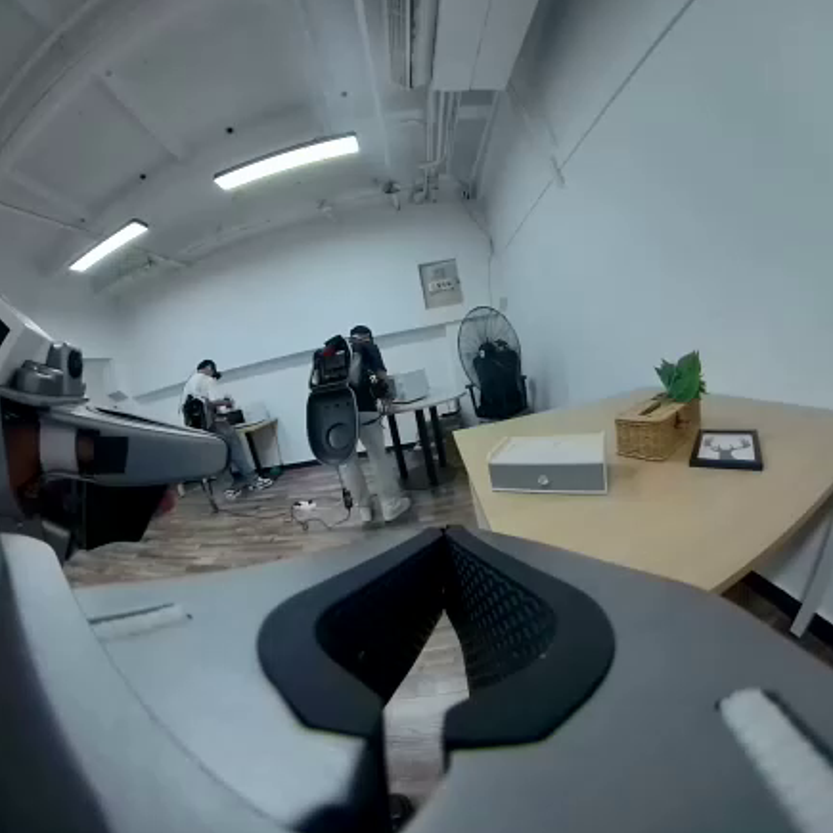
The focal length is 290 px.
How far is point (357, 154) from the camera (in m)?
2.335
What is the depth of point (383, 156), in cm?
242.2
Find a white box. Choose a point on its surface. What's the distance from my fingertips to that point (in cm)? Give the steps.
Where the fingertips would meet: pixel (429, 524), depth ≈ 10.7 cm
White box: pixel (550, 464), depth ≈ 54.4 cm
Ahead = object depth - fingertip depth = 54.4 - 10.7 = 43.7 cm
Right of the fingertips ≈ 21.0 cm
Down from the fingertips ≈ 9.6 cm
Distance = sqrt(ahead^2 + right^2 + down^2) = sqrt(43.7^2 + 21.0^2 + 9.6^2) = 49.4 cm
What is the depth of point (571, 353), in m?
2.048
